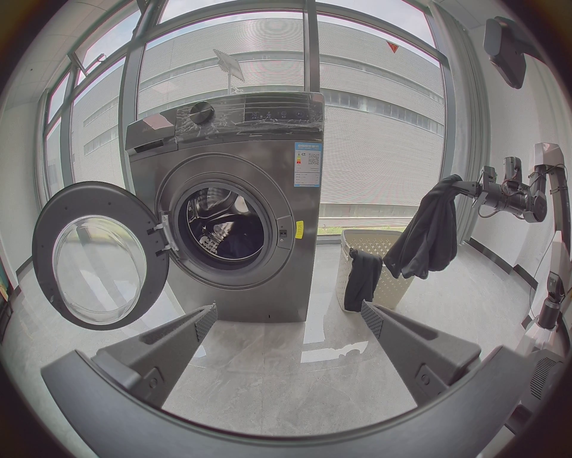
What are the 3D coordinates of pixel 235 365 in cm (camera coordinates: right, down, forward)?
(-19.2, 52.2, 45.4)

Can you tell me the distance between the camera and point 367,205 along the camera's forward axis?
127.2 cm

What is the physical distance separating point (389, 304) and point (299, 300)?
48.4cm

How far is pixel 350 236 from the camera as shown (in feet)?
2.45

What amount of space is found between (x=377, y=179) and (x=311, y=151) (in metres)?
1.11

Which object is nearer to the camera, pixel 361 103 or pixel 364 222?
pixel 361 103

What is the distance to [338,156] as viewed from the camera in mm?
1084

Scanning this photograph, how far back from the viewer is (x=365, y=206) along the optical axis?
127.5 cm

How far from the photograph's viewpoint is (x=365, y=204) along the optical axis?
4.160 feet

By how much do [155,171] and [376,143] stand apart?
1.40 meters

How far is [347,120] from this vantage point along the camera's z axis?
96.2cm

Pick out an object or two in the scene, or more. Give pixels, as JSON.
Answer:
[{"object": "washing machine", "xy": [224, 229]}]

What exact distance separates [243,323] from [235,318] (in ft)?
0.17

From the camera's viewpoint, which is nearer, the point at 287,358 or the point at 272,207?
the point at 272,207

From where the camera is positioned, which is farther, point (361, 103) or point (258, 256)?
point (361, 103)

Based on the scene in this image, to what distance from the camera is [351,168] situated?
3.686 feet

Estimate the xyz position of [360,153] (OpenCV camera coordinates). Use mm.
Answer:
(584, -590, 1073)

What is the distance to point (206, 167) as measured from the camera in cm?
36.0
